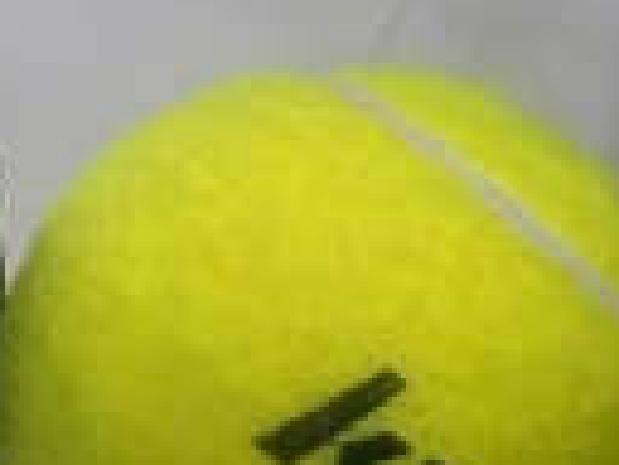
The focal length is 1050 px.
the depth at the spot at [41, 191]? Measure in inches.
7.6 inches
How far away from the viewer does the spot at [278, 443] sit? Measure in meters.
0.077 meters
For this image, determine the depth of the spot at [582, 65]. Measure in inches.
9.7 inches
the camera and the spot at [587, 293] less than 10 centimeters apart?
yes
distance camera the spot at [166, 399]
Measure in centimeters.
7.9 centimeters
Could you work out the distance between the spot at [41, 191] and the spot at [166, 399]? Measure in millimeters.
121 millimeters
